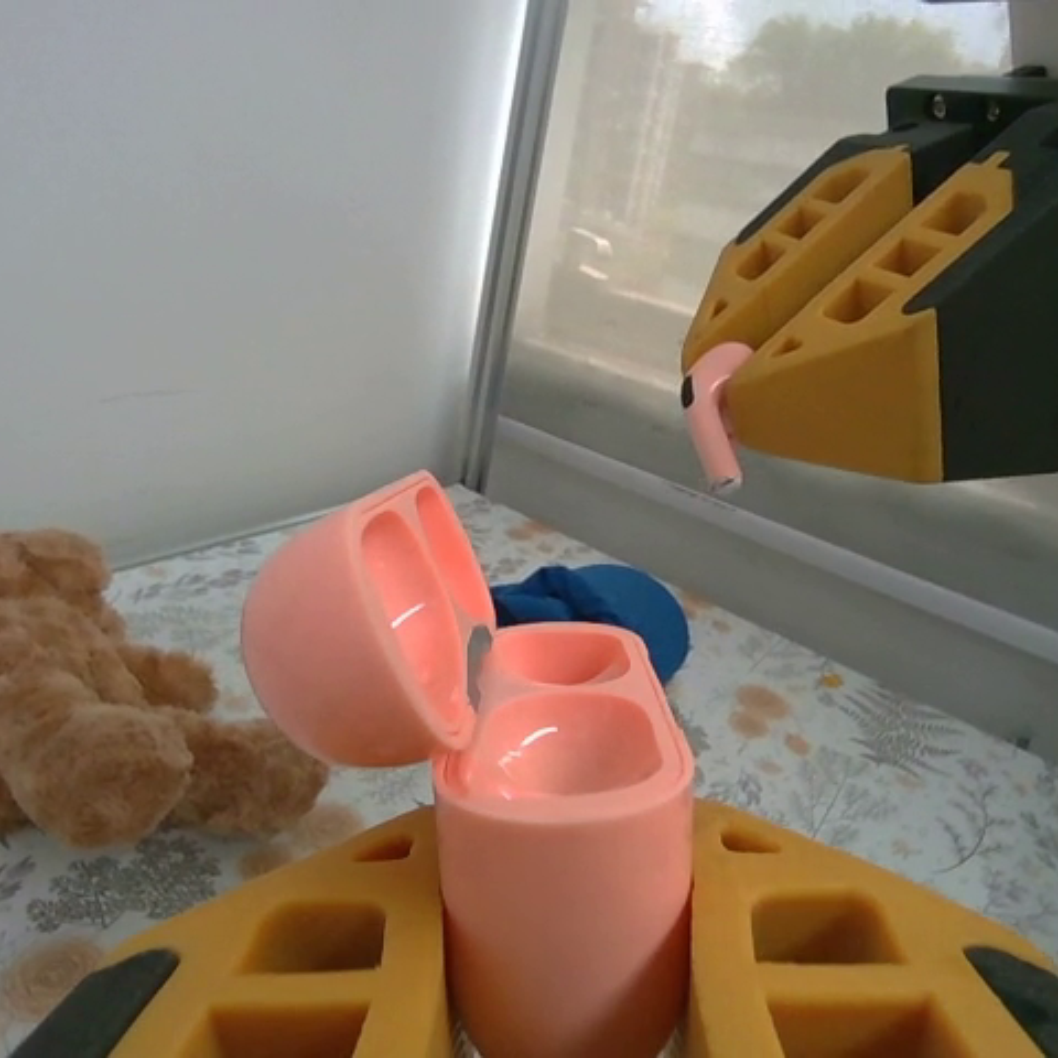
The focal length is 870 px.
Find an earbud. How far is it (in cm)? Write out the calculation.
Position in the image: (704, 384)
Edge pixels: (707, 483), (719, 346)
Size in the image = √((719 - 707)² + (483 - 346)²) = 138 px
Actual size ≈ 2.8 cm
Depth = focal length · actual size / size in the image = 870 · 2.8 / 138 = 17.7 cm
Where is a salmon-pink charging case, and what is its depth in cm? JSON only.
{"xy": [563, 776], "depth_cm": 7.2}
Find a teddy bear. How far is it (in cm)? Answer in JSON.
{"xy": [71, 728], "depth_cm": 38.0}
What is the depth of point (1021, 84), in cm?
18.2
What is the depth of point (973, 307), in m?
0.146
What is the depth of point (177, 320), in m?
0.719
